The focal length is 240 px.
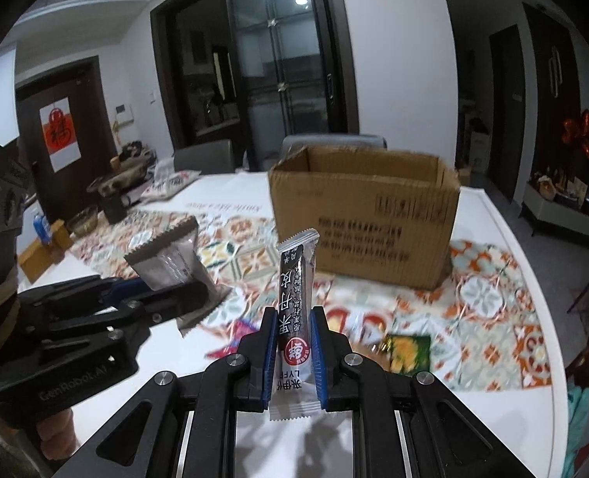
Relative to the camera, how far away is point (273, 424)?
178 millimetres

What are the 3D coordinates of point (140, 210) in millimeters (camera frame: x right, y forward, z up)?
(-548, 723, 108)

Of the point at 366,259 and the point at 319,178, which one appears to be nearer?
the point at 319,178

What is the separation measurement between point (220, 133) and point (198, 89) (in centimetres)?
89.1

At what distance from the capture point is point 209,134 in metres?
2.17

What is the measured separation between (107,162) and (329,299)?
2458 mm

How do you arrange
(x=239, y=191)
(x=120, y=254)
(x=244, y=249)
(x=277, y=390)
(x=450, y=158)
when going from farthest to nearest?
(x=450, y=158) → (x=239, y=191) → (x=120, y=254) → (x=244, y=249) → (x=277, y=390)

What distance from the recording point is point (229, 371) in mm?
67

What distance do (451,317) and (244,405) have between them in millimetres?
289

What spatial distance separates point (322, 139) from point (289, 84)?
0.93m

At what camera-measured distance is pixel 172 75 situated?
152.5 cm

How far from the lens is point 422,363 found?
196 millimetres

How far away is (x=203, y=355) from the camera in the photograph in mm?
252

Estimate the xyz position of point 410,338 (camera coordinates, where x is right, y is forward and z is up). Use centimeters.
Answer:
(12.8, 22.4, -10.8)

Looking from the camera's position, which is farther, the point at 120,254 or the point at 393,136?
the point at 393,136

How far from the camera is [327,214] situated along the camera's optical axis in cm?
28.5

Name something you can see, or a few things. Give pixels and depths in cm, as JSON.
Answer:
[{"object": "long dark snack bar", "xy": [296, 308], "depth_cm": 11.4}, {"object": "patterned tablecloth", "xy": [484, 312], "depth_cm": 23.6}]

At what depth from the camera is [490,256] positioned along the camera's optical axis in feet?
1.04
